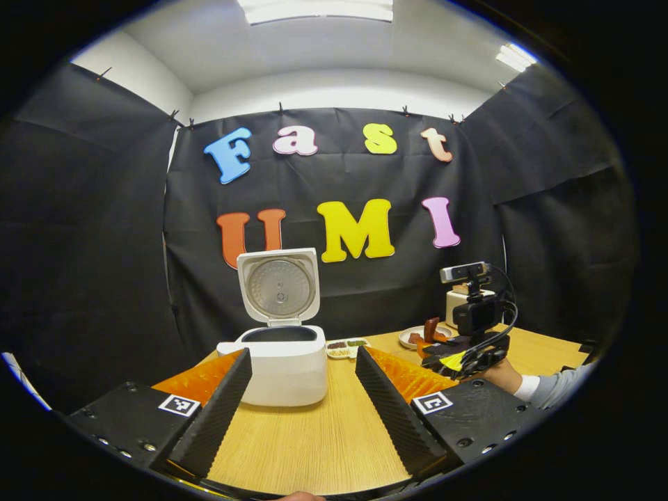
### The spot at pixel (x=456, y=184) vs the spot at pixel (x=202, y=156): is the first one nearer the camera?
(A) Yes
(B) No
B

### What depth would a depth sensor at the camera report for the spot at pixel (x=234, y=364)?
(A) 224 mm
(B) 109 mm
B

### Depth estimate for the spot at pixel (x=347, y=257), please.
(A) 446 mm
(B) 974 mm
B

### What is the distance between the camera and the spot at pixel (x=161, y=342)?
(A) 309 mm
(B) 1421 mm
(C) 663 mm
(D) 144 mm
C

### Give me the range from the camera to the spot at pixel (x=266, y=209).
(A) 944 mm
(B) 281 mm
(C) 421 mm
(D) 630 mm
A

